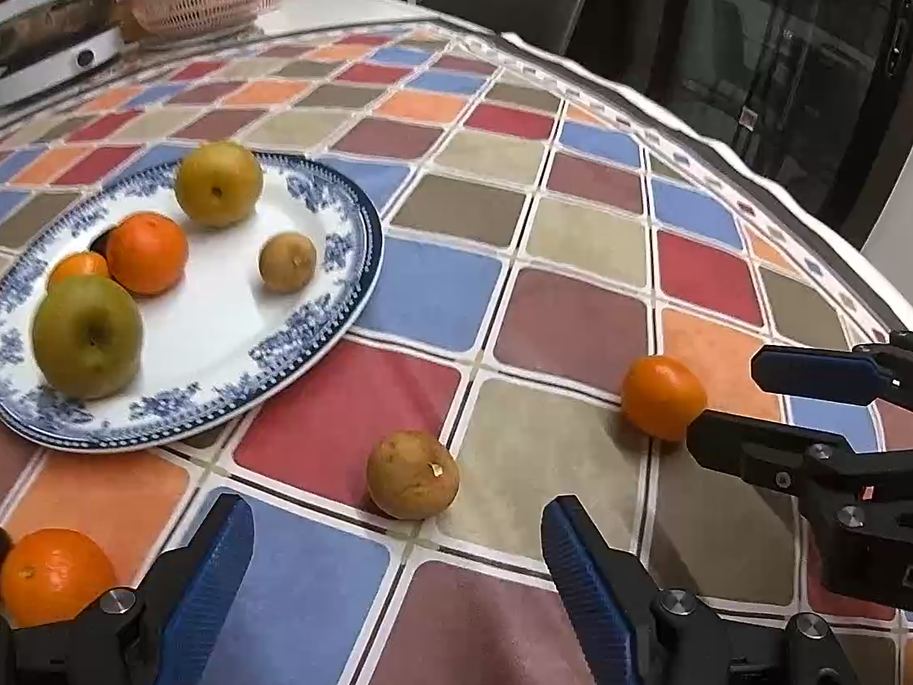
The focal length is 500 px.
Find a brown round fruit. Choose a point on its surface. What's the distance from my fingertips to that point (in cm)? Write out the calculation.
Where the fingertips would meet: pixel (396, 504), depth ≈ 13.1 cm
Brown round fruit: pixel (413, 475), depth ≈ 14.3 cm
Forward = object depth - fingertip depth = 14.3 - 13.1 = 1.2 cm
Right of the fingertips ≈ 0.5 cm
Down from the fingertips ≈ -0.5 cm
Distance = √(forward² + right² + down²) = √(1.2² + 0.5² + (-0.5)²) = 1.4 cm
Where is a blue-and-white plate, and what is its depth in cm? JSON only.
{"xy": [223, 343], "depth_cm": 20.1}
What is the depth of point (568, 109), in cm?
39.1
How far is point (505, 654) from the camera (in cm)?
12.9
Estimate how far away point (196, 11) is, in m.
0.529
